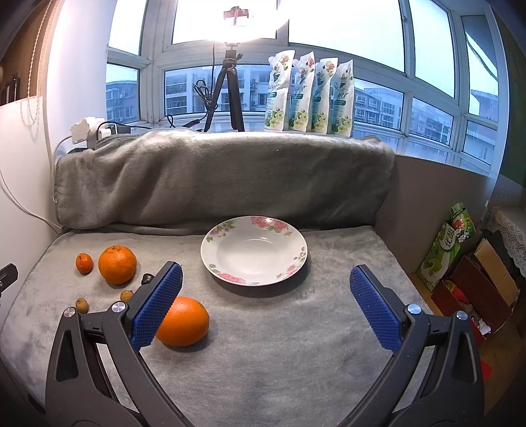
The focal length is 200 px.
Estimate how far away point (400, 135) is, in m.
1.111
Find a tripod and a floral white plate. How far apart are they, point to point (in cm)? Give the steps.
Tripod: pixel (235, 98), depth ≈ 39.0 cm
Floral white plate: pixel (253, 250), depth ≈ 36.8 cm
Difference in the image plane ≈ 31.8 cm
Depth difference = 39.0 - 36.8 = 2.2 cm
Distance = sqrt(difference in the image plane^2 + depth difference^2) = sqrt(31.8^2 + 2.2^2) = 31.9 cm
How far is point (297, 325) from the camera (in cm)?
23.5
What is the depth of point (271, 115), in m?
0.498
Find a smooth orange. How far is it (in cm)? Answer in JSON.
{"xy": [184, 320], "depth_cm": 18.6}
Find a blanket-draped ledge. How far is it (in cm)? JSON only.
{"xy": [214, 177], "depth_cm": 35.5}
